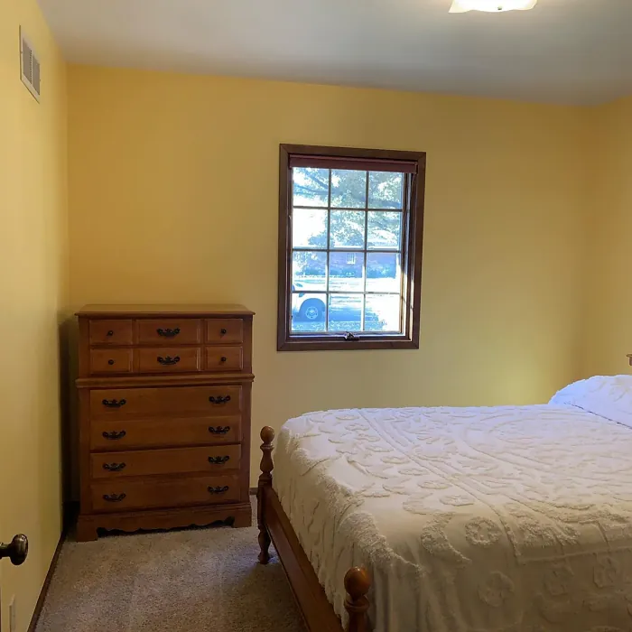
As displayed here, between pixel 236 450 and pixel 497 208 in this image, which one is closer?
pixel 236 450

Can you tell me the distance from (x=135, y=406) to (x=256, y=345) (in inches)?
34.5

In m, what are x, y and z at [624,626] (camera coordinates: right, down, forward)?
(0.93, 0.93, 1.85)

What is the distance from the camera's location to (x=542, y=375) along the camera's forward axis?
13.9 feet

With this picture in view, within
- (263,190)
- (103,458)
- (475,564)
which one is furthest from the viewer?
(263,190)

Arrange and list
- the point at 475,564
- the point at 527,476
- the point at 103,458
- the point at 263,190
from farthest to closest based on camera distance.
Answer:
1. the point at 263,190
2. the point at 103,458
3. the point at 527,476
4. the point at 475,564

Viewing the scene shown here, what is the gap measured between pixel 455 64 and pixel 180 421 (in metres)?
2.37

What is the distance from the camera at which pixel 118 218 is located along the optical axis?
352cm

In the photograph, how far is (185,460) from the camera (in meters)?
3.24

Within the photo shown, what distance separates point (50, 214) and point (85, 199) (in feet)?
2.07

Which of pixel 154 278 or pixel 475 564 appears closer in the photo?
pixel 475 564

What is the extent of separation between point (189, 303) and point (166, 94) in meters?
1.20

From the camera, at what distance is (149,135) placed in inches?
138

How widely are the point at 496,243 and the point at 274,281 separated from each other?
1501mm

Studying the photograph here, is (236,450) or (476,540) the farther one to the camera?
(236,450)

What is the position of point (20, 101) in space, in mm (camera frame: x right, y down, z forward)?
(-1053, -764, 2191)

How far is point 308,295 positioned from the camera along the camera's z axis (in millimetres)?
3906

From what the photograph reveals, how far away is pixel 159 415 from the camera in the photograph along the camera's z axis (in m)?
3.20

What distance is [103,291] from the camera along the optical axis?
11.6 feet

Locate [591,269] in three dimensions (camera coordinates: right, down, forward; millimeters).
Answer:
(1894, -319, 4227)

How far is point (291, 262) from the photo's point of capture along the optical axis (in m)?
3.84

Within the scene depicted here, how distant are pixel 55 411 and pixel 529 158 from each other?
325 cm

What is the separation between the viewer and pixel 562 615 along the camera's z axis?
180cm
